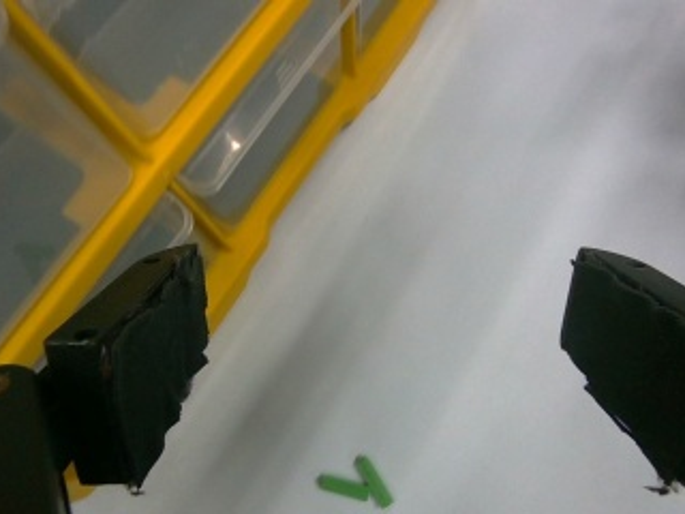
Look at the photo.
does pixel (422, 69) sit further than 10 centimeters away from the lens yes
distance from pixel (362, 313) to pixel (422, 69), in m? 0.161 meters
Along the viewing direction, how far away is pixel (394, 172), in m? 0.276 meters
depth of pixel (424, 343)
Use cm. 24.8 centimeters
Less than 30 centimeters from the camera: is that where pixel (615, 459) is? yes
